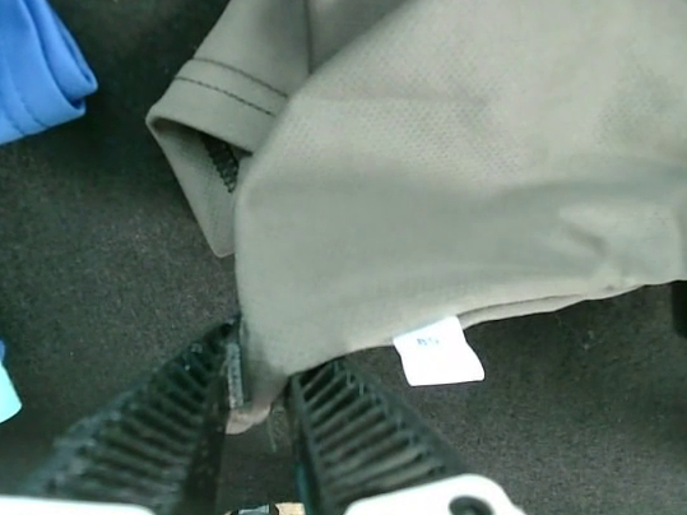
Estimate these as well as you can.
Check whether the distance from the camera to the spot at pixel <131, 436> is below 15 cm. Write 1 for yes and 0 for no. 1
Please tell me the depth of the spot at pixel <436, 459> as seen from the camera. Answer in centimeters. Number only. 8.8
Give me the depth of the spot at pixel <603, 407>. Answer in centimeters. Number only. 23.7
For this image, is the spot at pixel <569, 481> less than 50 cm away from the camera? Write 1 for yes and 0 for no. 1
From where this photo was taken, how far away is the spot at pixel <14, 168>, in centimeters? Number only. 21.1
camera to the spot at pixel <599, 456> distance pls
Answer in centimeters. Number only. 24.1
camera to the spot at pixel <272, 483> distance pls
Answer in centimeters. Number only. 24.3
